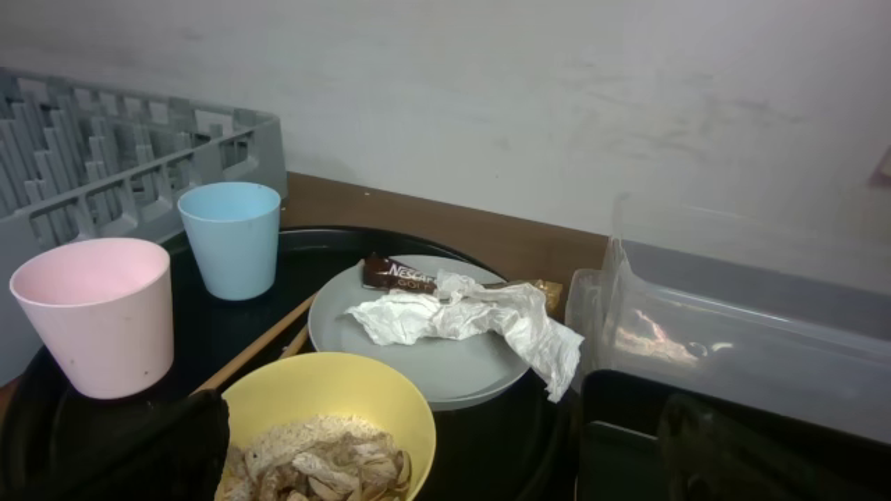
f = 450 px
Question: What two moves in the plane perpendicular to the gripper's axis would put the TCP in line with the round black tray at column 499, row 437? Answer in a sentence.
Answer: It's 1.4 inches to the right and 6.5 inches down in the gripper's frame.

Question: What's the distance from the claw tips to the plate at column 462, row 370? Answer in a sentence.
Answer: The plate at column 462, row 370 sits 10.2 inches from the gripper's fingertips.

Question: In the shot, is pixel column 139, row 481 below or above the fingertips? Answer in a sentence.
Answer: In the shot, pixel column 139, row 481 is below the fingertips.

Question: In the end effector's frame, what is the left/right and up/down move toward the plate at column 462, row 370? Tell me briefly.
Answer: It's 0.6 inches to the right and 6.2 inches down.

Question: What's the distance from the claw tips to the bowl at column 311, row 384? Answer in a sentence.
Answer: The bowl at column 311, row 384 sits 8.0 inches from the gripper's fingertips.

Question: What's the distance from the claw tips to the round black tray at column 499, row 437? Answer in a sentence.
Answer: The round black tray at column 499, row 437 sits 8.8 inches from the gripper's fingertips.

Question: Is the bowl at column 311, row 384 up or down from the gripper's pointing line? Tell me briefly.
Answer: Move the gripper down.

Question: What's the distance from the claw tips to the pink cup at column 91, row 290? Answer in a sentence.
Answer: The pink cup at column 91, row 290 sits 11.9 inches from the gripper's fingertips.

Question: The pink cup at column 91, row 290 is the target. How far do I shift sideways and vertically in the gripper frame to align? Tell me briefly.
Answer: You'd move 9.0 inches to the left and 2.9 inches down.

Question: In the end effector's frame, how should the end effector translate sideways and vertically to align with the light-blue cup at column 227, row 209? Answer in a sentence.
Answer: The gripper should go 7.5 inches to the left and 2.4 inches down.

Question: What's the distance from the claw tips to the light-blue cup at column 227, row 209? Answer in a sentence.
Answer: The light-blue cup at column 227, row 209 sits 14.3 inches from the gripper's fingertips.

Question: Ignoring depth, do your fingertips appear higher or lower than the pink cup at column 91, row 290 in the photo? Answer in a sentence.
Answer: The fingertips are lower in the photo.

